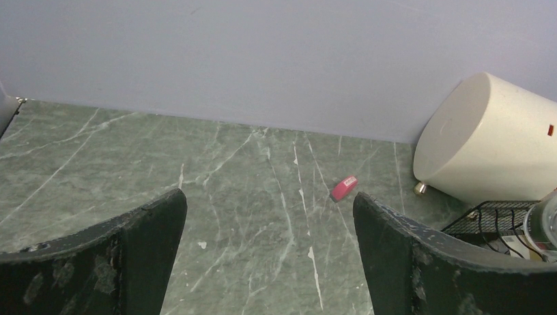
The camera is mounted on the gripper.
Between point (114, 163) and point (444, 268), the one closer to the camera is point (444, 268).
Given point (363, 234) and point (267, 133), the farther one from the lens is point (267, 133).
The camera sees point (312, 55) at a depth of 54 centimetres.
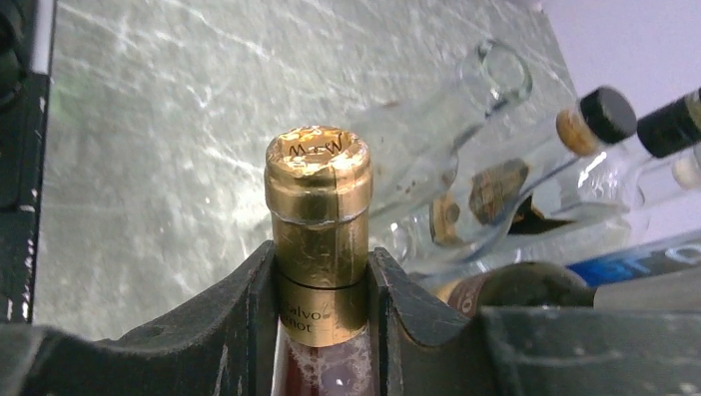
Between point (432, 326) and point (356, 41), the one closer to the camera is point (432, 326).
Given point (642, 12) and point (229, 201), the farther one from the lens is point (642, 12).
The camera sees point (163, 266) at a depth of 33 centimetres.
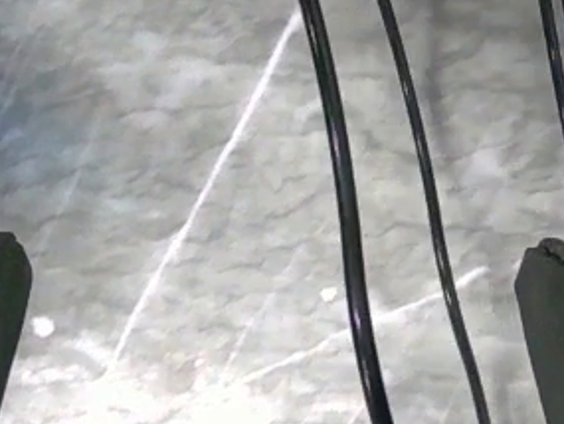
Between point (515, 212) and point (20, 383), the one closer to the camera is point (515, 212).
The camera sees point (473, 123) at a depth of 24 centimetres.
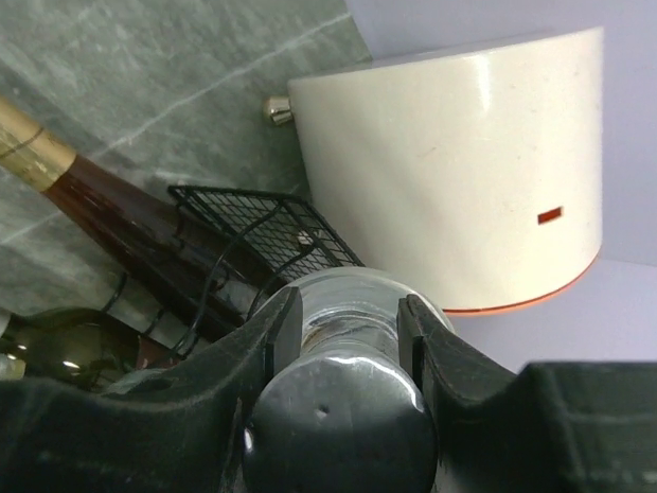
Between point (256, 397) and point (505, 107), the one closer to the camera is point (256, 397).
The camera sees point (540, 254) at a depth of 29 centimetres.
